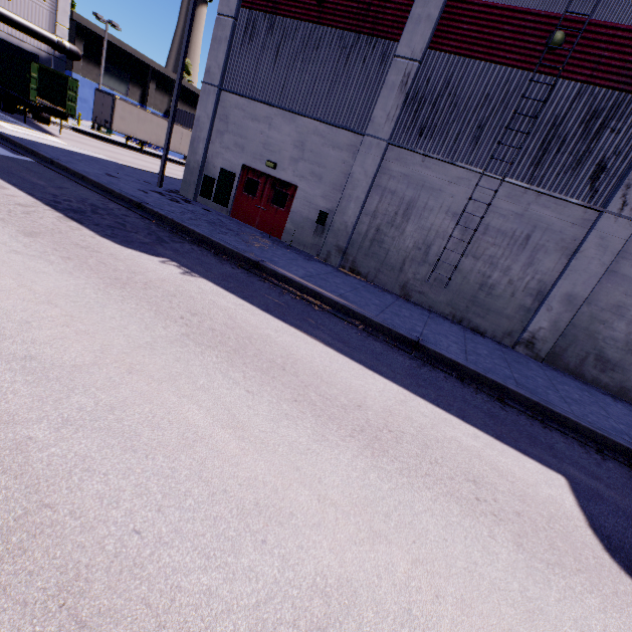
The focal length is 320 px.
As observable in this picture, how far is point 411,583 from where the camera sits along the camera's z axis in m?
2.72

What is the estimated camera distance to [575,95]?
955cm

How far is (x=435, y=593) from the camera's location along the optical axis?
2.72m

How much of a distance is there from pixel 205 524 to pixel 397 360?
539cm

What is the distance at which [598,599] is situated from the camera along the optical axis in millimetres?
3268

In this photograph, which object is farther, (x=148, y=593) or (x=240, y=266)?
(x=240, y=266)

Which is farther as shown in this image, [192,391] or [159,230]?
[159,230]

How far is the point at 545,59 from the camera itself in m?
9.67

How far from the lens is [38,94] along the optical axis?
24.7 meters

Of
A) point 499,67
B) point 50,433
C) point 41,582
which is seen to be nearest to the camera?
point 41,582

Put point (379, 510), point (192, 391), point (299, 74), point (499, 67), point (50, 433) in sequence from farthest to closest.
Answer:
point (299, 74) > point (499, 67) > point (192, 391) > point (379, 510) > point (50, 433)

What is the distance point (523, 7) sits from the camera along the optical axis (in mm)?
9649

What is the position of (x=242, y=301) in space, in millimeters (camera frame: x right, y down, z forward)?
(-1591, -304, 6983)

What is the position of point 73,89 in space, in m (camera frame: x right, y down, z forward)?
(-14.89, -13.90, 19.79)

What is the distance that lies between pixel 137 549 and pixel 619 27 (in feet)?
49.8

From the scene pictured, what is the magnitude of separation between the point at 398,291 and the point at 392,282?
1.40 ft

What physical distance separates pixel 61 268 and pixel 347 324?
585cm

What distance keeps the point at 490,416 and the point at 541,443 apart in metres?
0.93

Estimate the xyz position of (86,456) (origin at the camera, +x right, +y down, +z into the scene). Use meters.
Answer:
(-1.93, 1.18, 2.70)

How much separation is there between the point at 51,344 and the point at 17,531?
2270 mm

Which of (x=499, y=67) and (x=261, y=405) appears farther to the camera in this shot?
(x=499, y=67)

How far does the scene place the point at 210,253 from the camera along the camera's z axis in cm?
941

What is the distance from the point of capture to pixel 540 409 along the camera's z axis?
7245 millimetres
